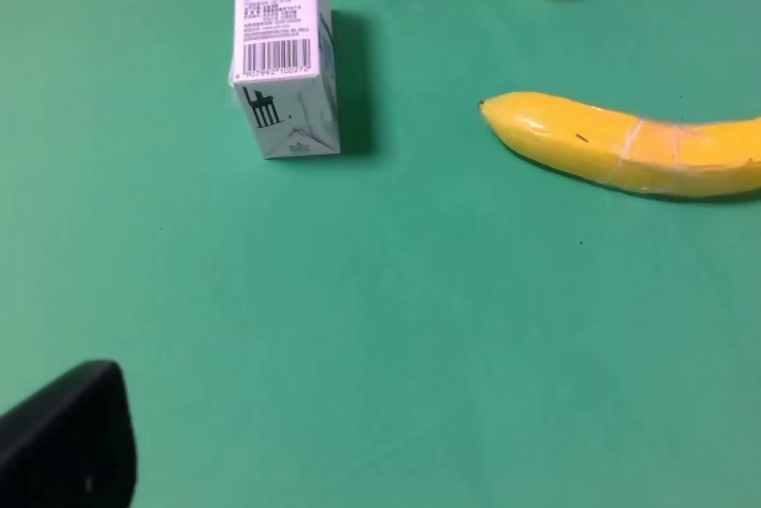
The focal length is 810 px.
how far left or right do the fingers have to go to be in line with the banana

It comes to 3.7 inches right.

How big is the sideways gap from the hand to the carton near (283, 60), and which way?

Close to 2.8 inches left.

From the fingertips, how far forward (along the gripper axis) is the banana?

About 10.7 inches along the axis.

